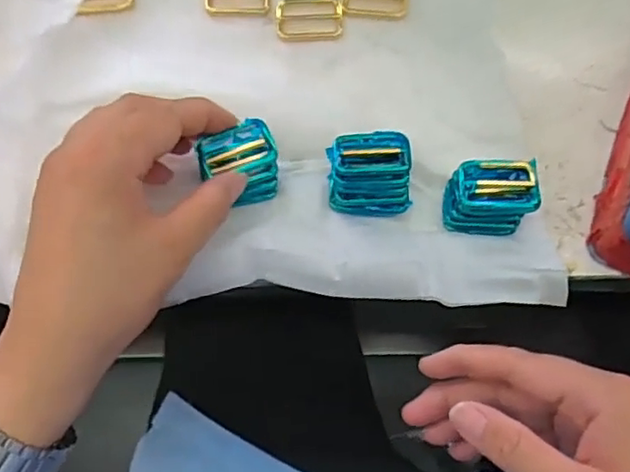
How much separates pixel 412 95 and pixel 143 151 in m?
0.19

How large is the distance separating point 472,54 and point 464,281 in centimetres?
16.4

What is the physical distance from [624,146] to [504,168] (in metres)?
0.08

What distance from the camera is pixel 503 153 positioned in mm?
381

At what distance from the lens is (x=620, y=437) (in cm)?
26.3

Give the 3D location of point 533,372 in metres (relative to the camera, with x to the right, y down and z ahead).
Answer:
(0.104, 0.065, 0.293)

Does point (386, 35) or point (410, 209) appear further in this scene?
point (386, 35)

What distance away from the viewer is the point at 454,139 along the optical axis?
0.39m

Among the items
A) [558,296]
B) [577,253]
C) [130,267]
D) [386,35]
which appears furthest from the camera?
[386,35]

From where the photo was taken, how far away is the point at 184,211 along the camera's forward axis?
0.31 meters

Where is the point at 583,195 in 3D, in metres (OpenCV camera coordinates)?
(0.165, -0.025, 0.378)

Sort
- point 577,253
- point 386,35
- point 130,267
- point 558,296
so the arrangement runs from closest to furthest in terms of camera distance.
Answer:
point 130,267, point 558,296, point 577,253, point 386,35

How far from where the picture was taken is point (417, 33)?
1.361 ft

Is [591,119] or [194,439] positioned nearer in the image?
[591,119]

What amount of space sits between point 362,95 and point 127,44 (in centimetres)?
15.6

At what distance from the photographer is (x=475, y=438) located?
295 millimetres

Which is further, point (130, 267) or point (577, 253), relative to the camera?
point (577, 253)

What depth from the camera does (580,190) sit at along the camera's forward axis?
37.9 centimetres

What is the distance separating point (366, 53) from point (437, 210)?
11.8 cm

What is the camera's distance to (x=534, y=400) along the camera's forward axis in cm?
30.1

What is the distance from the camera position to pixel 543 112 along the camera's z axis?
0.39 m

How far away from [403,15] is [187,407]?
32.3 centimetres

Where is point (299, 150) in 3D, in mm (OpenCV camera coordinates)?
(-9, -54, 391)
